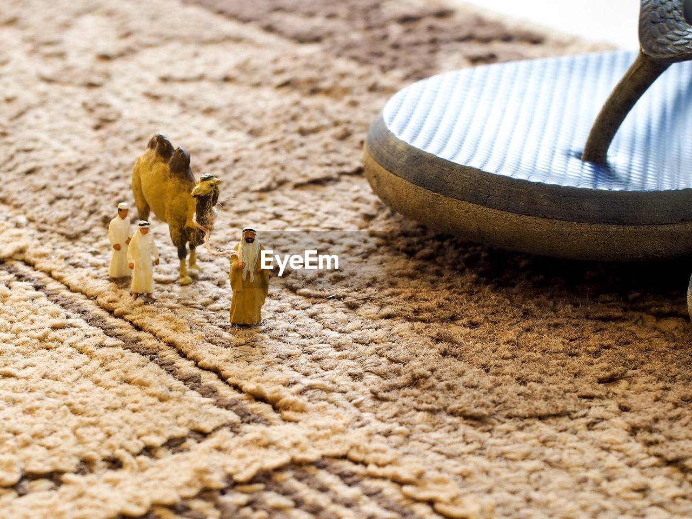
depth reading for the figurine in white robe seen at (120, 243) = 28 cm
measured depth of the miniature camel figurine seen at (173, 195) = 27 cm
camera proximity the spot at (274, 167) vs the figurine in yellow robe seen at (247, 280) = the figurine in yellow robe seen at (247, 280)
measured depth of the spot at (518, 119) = 30 cm
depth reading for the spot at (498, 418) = 25 cm
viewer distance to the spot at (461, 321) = 27 cm
